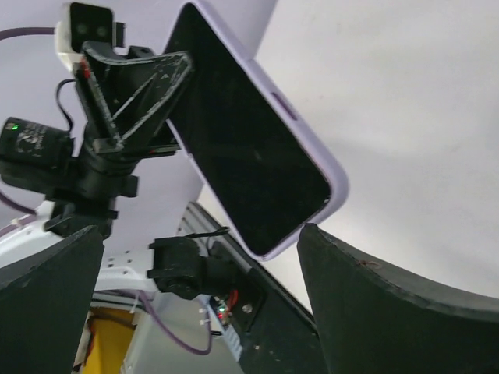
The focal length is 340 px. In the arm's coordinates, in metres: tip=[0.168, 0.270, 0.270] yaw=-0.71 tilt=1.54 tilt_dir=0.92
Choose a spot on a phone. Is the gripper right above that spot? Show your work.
Phone: at (270, 171)
Going straight down, the gripper lands at: (285, 252)
Gap right in the picture ≈ 0.015 m, after correcting for the viewing angle (in raw pixels, the point is left of the landing spot)
Gap up in the picture ≈ 0.035 m
Picture right, in the arm's axes = (cos(yaw), sin(yaw)) = (cos(-0.71), sin(-0.71)) = (0.758, -0.652)
Picture up, in the arm's axes = (-sin(yaw), cos(yaw)) = (0.652, 0.758)
Move = gap right × picture right + gap up × picture up = 0.015 × (0.758, -0.652) + 0.035 × (0.652, 0.758) = (0.034, 0.017) m
Target = tip + move = (0.168, 0.270) + (0.034, 0.017) = (0.202, 0.287) m
Distance to move = √(0.034² + 0.017²) = 0.038 m
Lined up (within 0.02 m)? 0.038 ≥ 0.02, so no
